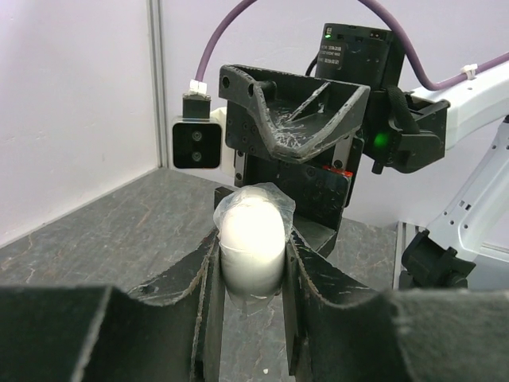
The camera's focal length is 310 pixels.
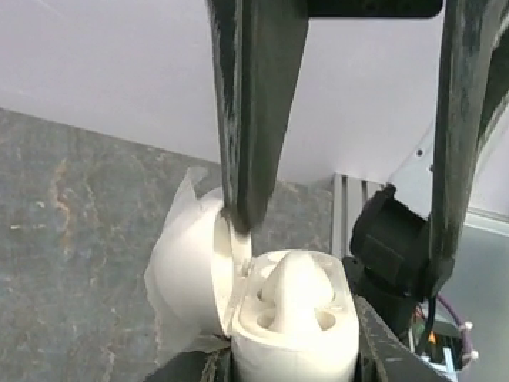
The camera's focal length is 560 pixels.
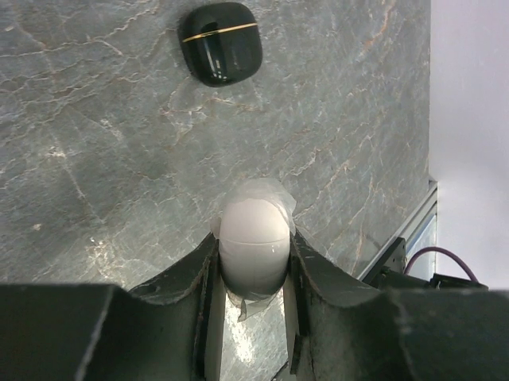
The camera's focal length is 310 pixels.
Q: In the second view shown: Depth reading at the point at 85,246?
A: around 57.2cm
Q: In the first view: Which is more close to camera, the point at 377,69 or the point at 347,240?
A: the point at 377,69
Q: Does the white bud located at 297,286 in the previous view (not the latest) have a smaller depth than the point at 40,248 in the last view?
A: yes
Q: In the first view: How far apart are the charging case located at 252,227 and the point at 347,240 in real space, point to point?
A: around 63.9cm
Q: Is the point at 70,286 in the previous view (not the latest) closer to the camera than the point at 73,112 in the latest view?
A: no
